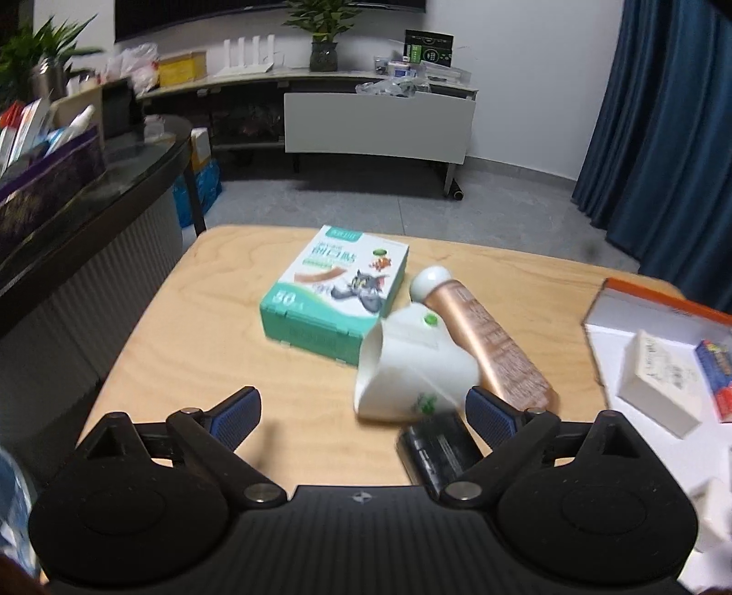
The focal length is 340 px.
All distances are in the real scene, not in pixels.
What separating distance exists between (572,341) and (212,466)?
0.258m

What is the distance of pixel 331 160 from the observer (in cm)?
143.9

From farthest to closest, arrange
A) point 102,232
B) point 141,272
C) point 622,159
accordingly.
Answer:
point 622,159
point 141,272
point 102,232

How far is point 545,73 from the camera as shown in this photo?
1.148 metres

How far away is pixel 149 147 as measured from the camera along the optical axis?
359 mm

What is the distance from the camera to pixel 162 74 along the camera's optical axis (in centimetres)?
98.0

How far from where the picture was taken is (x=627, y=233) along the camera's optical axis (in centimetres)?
111.7

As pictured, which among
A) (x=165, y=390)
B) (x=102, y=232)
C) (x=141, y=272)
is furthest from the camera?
(x=141, y=272)

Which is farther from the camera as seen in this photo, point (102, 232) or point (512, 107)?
point (512, 107)

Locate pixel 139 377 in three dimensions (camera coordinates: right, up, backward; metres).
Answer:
(-0.146, -0.050, -0.181)

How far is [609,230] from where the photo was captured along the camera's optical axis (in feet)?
3.915

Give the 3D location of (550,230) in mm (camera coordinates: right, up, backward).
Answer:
(734, 275, -1210)

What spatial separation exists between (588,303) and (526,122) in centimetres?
147.2

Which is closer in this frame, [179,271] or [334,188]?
[179,271]

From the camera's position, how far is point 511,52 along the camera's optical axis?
3.647 feet

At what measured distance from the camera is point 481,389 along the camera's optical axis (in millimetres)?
128

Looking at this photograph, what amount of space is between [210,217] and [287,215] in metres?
0.270

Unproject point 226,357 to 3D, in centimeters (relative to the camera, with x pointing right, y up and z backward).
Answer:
(-8.8, -3.7, -20.1)

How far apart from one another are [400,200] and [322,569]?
4.114 feet

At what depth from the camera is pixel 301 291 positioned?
0.204 meters

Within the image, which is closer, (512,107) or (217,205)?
(217,205)

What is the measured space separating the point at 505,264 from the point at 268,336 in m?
0.217

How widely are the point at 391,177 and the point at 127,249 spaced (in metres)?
1.179
